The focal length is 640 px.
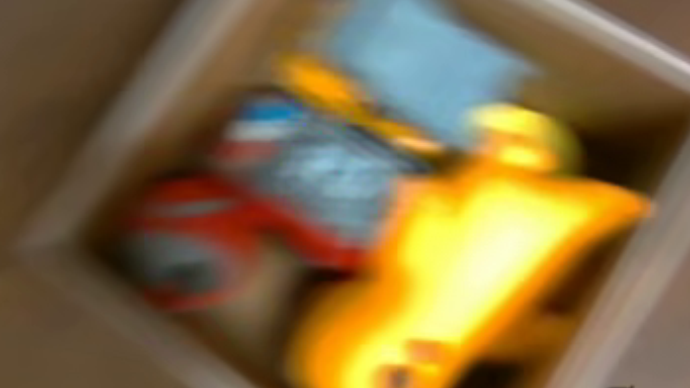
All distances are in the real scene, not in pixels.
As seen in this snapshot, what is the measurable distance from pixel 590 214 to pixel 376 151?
0.274 feet

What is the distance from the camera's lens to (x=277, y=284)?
1.065 feet

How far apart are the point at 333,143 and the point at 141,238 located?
8.8 centimetres

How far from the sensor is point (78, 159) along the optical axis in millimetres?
342

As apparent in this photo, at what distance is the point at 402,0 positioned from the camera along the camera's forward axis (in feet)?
0.913

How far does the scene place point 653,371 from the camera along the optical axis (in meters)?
0.315

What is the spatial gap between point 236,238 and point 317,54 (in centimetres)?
8.7

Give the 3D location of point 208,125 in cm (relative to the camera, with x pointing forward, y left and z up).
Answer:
(29.9, 6.5, 3.2)

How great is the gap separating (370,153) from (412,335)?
0.239ft

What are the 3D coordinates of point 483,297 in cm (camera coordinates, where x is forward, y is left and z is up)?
(24.9, -5.1, -3.9)

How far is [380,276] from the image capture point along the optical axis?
25.7 cm

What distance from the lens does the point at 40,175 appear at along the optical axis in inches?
13.41

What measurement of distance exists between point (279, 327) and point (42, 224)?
142 millimetres

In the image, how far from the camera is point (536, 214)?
251mm

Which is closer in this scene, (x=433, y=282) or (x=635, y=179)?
(x=433, y=282)

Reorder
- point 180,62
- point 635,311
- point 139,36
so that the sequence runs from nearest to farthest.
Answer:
point 180,62
point 635,311
point 139,36

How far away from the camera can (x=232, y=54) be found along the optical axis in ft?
0.912

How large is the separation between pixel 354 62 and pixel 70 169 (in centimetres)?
17.4

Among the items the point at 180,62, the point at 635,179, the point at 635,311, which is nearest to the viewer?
the point at 180,62

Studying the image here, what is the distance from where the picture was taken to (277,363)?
31.6 cm

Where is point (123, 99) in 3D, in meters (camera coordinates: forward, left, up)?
(0.349, 0.124, 0.053)

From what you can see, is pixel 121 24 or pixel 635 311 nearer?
pixel 635 311

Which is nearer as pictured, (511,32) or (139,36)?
(511,32)
